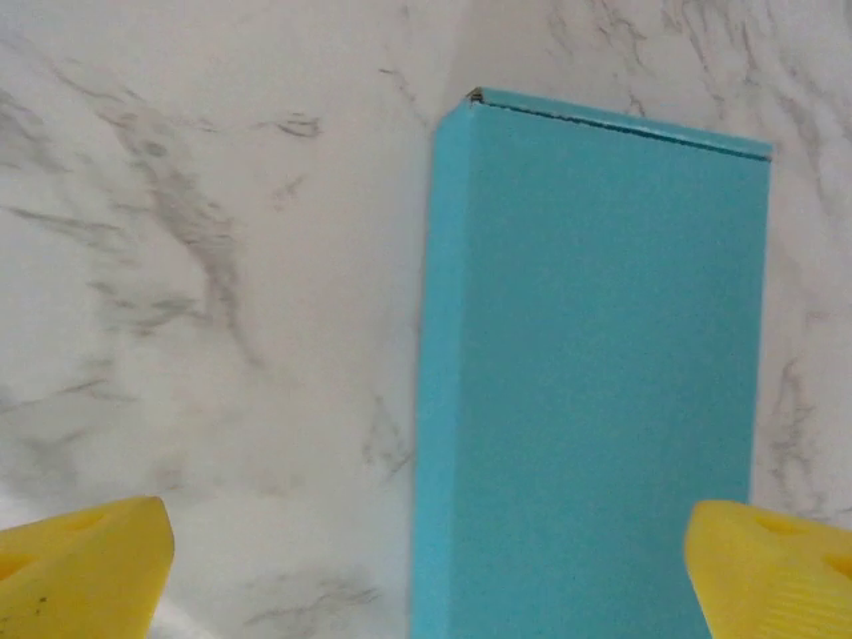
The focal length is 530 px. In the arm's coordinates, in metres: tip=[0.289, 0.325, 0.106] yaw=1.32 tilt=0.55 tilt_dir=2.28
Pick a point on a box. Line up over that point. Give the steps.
Box: at (587, 386)
Spot straight below the gripper: (341, 431)
Gap right in the image ≈ 0.078 m
Gap up in the image ≈ 0.017 m
Image right, in the arm's axes = (cos(yaw), sin(yaw)) = (cos(1.32), sin(1.32)) = (0.248, 0.969)
Image up, in the arm's axes = (-sin(yaw), cos(yaw)) = (-0.969, 0.248)
Move = gap right × image right + gap up × image up = 0.078 × (0.248, 0.969) + 0.017 × (-0.969, 0.248) = (0.003, 0.080) m
Target = tip + move = (0.289, 0.325) + (0.003, 0.080) = (0.292, 0.405) m
Length of the move = √(0.003² + 0.080²) = 0.080 m
Already lined up (within 0.02 m)? 0.080 ≥ 0.02, so no
